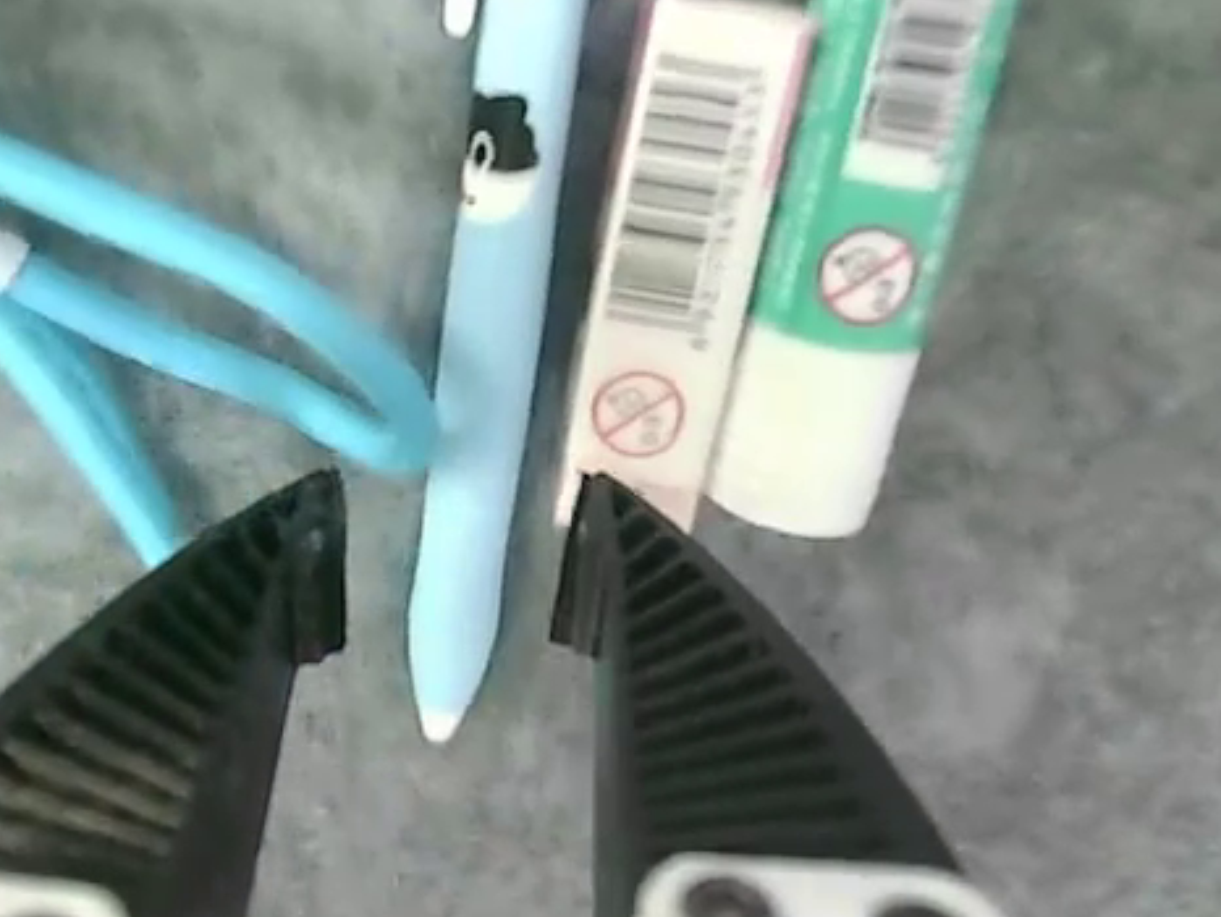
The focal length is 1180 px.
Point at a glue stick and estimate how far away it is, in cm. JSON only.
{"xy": [897, 66], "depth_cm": 12.2}
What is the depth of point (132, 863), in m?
0.080
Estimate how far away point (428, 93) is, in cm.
13.6
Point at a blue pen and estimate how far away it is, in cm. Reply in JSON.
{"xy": [530, 93], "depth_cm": 13.0}
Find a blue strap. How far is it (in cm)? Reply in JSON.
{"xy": [140, 224], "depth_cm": 12.2}
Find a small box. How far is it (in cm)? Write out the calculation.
Pixel: (674, 276)
Endpoints: (597, 248), (753, 282)
Size in the image = √((753 − 597)² + (282 − 248)²) = 160 px
Physical size ≈ 1.8 cm
Depth = focal length × physical size / size in the image = 1180 × 1.8 / 160 = 13.3 cm
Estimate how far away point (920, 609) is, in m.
0.157
